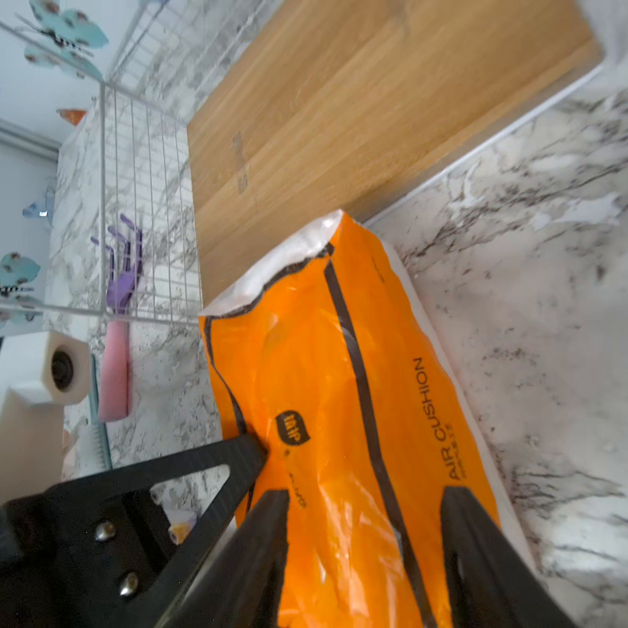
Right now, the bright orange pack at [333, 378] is 4.2 centimeters from the gripper tips.
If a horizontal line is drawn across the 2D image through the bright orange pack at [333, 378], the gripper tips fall below it.
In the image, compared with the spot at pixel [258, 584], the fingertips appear higher.
